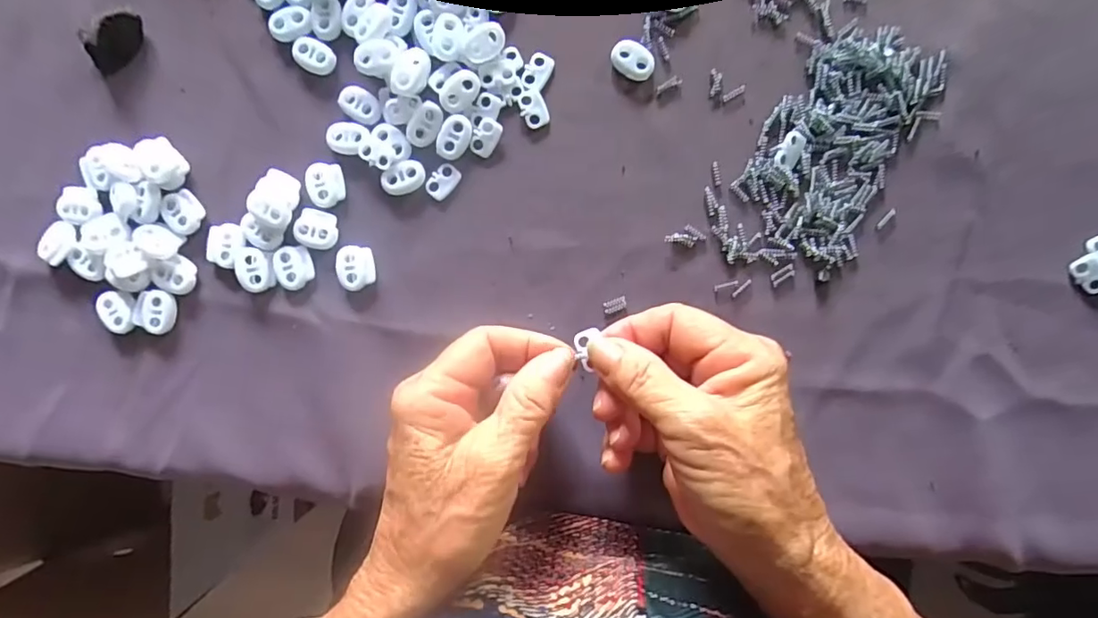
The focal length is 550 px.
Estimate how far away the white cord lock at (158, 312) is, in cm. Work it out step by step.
Edges: (156, 289), (156, 335)
Actual size ≈ 2.4 cm
Size in pixels = 335 − 289 = 46 px
Distance = focal length × actual size / size in pixels = 550 × 2.4 / 46 = 28.7 cm
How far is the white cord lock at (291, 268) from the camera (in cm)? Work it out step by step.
Edges: (293, 246), (293, 291)
Actual size ≈ 2.3 cm
Size in pixels = 291 − 246 = 45 px
Distance = focal length × actual size / size in pixels = 550 × 2.3 / 45 = 28.1 cm
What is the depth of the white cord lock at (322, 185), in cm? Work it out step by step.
Edges: (324, 162), (324, 209)
Actual size ≈ 2.4 cm
Size in pixels = 209 − 162 = 47 px
Distance = focal length × actual size / size in pixels = 550 × 2.4 / 47 = 28.1 cm
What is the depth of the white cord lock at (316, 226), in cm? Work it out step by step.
Edges: (292, 230), (338, 230)
Actual size ≈ 2.4 cm
Size in pixels = 338 − 292 = 46 px
Distance = focal length × actual size / size in pixels = 550 × 2.4 / 46 = 28.7 cm
